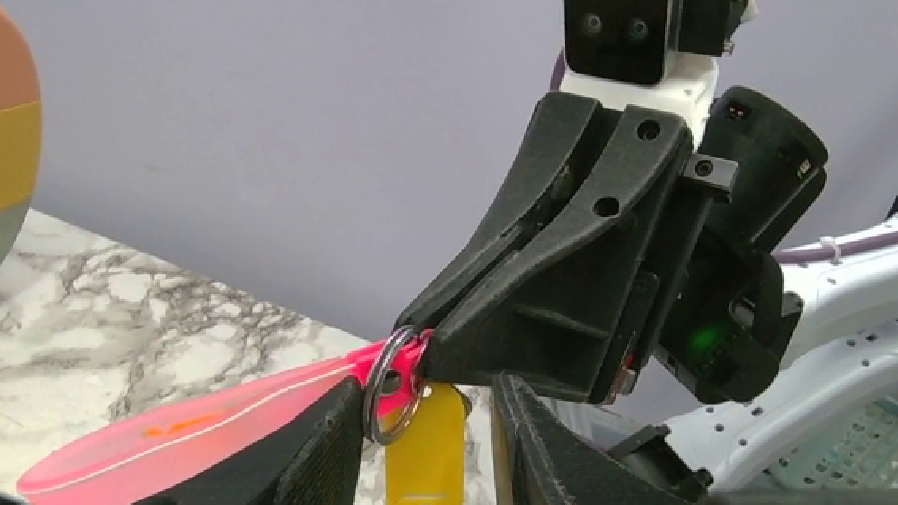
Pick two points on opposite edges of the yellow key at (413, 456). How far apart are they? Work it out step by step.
True span ~ 2.3 cm
Edge pixels: (385, 456), (464, 458)
Span in pixels = sqrt((464 - 385)**2 + (458 - 456)**2) = 79 px
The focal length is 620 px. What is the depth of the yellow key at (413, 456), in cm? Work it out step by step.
Depth = focal length * true span / span in pixels = 620 * 2.3 / 79 = 18.1 cm
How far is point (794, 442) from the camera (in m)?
0.45
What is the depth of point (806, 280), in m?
0.37
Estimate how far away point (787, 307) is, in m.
0.34
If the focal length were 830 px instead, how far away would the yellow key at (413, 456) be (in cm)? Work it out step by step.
Depth = focal length * true span / span in pixels = 830 * 2.3 / 79 = 24.2 cm
